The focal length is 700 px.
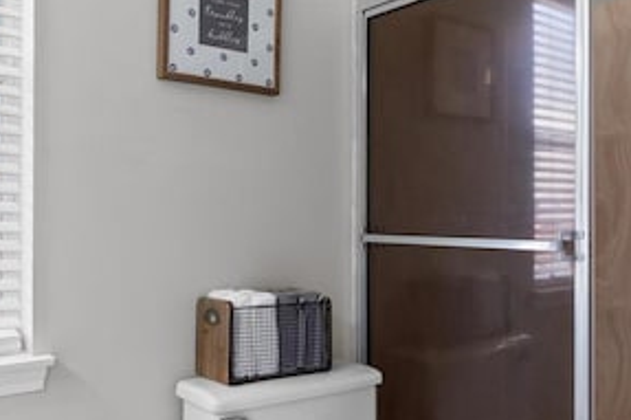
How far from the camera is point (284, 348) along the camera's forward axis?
6.19 ft

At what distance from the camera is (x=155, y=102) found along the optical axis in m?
1.84

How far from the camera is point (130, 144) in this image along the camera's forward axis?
1801 mm

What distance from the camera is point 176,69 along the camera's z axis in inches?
73.6

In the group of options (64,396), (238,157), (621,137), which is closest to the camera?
(64,396)

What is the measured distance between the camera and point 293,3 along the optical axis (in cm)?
214

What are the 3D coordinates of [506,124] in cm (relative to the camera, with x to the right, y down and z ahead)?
(50, -22, 187)

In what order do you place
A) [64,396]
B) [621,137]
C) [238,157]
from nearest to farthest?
[64,396] < [238,157] < [621,137]

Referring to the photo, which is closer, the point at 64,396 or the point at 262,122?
the point at 64,396

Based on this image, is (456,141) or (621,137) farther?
(621,137)

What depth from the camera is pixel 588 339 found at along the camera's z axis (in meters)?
1.67

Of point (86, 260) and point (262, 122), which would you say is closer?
point (86, 260)

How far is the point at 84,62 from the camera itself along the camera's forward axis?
68.1 inches

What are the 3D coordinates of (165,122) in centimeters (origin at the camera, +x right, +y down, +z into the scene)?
(-40, -23, 186)

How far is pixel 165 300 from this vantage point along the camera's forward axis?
1.86m

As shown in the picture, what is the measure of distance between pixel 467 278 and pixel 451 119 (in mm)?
457

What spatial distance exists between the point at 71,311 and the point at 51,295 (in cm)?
6

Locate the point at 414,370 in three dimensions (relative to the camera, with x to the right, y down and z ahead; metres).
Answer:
(0.31, 0.50, 2.17)

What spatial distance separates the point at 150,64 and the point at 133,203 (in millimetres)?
368

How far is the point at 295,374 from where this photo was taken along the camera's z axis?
1.91 metres

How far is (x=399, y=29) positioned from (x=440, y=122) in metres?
0.35

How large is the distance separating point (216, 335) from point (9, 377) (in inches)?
20.1

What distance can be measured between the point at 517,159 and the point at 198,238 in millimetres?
879
